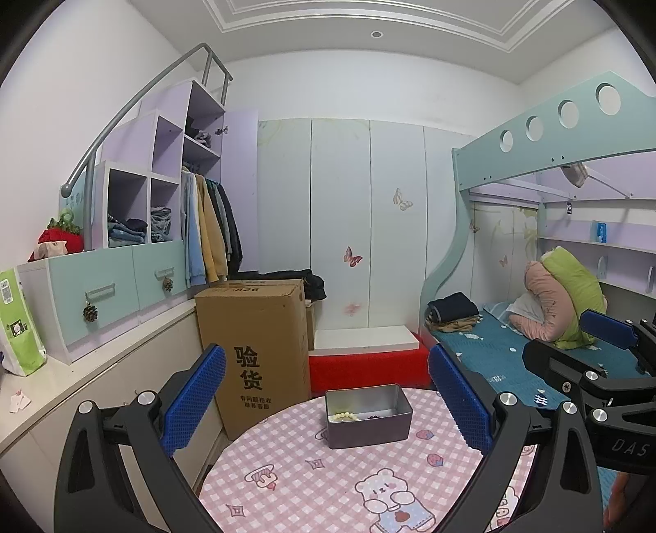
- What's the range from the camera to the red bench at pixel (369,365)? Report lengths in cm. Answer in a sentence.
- The camera sees the red bench at pixel (369,365) at a depth of 142.7 centimeters.
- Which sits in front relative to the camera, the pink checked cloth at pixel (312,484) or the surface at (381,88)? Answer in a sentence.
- Of the pink checked cloth at pixel (312,484) and the surface at (381,88), the shallower in depth is the pink checked cloth at pixel (312,484).
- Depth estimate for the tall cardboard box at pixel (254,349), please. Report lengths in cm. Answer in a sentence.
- The distance from the camera to the tall cardboard box at pixel (254,349) is 100.9 centimeters.
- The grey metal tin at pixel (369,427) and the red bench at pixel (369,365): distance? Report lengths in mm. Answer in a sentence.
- The red bench at pixel (369,365) lies at a distance from the grey metal tin at pixel (369,427) of about 1120 millimeters.
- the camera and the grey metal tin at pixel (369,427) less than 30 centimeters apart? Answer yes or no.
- no
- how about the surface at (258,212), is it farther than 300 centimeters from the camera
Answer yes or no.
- no
